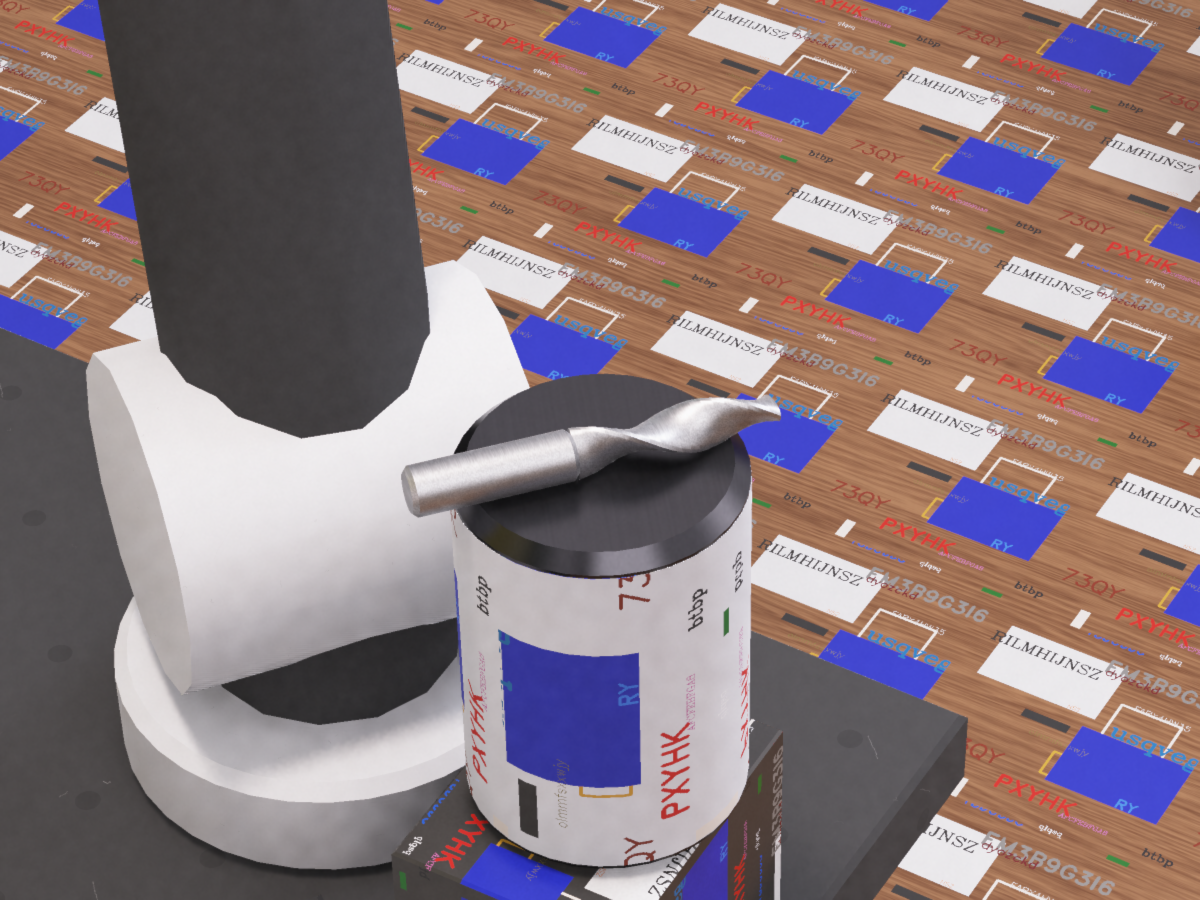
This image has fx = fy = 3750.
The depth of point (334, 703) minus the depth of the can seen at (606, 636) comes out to 144 mm.
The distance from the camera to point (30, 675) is 1117 mm.
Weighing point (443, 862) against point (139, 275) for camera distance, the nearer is point (443, 862).
